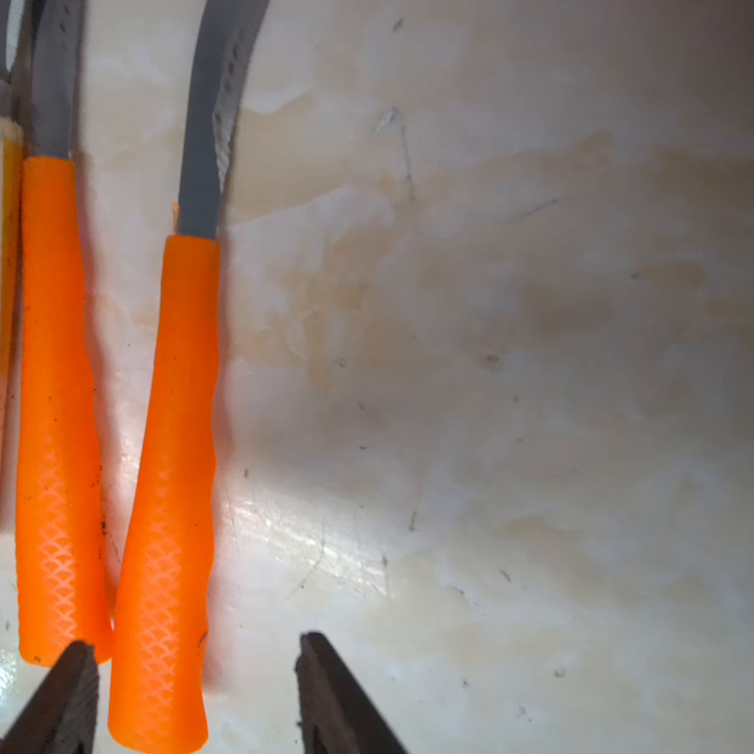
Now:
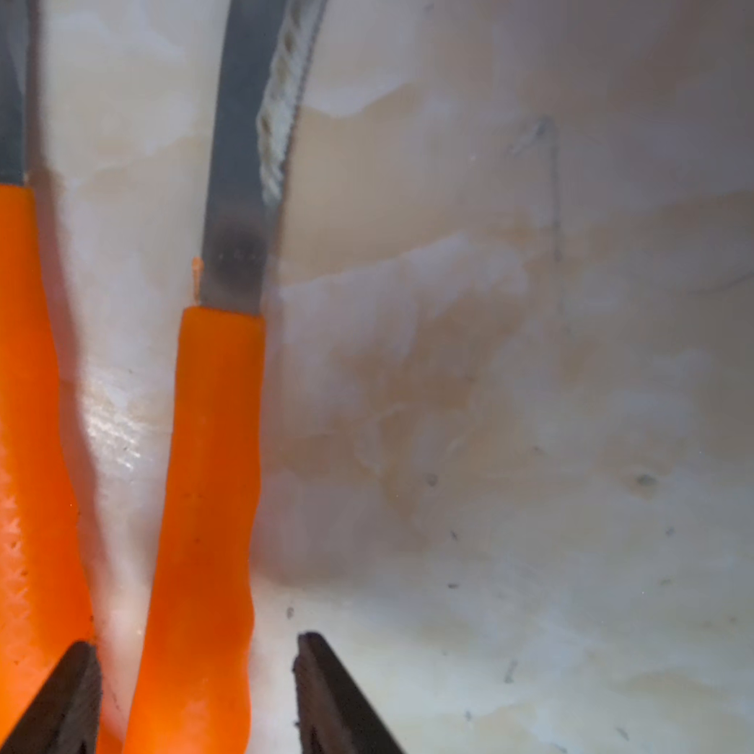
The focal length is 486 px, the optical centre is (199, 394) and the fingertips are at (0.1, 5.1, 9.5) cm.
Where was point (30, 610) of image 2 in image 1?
[57, 448]
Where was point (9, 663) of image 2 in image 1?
[41, 489]
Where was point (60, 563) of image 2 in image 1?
[80, 417]
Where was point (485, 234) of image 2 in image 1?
[363, 185]
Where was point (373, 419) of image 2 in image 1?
[298, 318]
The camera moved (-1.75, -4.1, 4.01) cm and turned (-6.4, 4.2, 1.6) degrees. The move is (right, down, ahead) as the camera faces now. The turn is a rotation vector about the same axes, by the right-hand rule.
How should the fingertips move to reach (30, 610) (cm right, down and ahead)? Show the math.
Same point in image 1: (57, 448)
Lens distortion: small
With the camera's turn undone = (57, 448) rotated by (6.4, -4.2, -1.6) degrees = (19, 399)
Parallax in y = 399 - 610 = -211 px
Pixels from centre = 399 - 394 = 5 px
Depth = (focal length · move down - pixels from centre · move ahead) / parallax = (486 · (-4.1) - 5 · 4.01) / (-211) = (-1992.6 - 20.05) / (-211) = -2012.65 / (-211) = 9.5 cm
Right of the camera ≈ -3.3 cm
Down from the camera ≈ 4.0 cm
From the fingertips = (right, down, depth) - fingertips = (-3.3, 4.0, 9.5) - (0.1, 5.1, 9.5) = (-3.4, -1.1, 0.0) cm
Between the fingers? maybe
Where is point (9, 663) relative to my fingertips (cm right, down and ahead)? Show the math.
Same point in image 1: (41, 489)
Lens distortion: small
With the camera's turn undone = (41, 489) rotated by (6.4, -4.2, -1.6) degrees = (5, 440)
Parallax in y = 440 - 663 = -223 px
Pixels from centre = 440 - 394 = 46 px
Depth = (focal length · move down - pixels from centre · move ahead) / parallax = (486 · (-4.1) - 46 · 4.01) / (-223) = (-1992.6 - 184.46) / (-223) = -2177.06 / (-223) = 9.8 cm
Right of the camera ≈ -3.8 cm
Down from the camera ≈ 5.0 cm
From the fingertips = (right, down, depth) - fingertips = (-3.8, 5.0, 9.8) - (0.1, 5.1, 9.5) = (-3.9, -0.1, 0.3) cm
Between the fingers? maybe
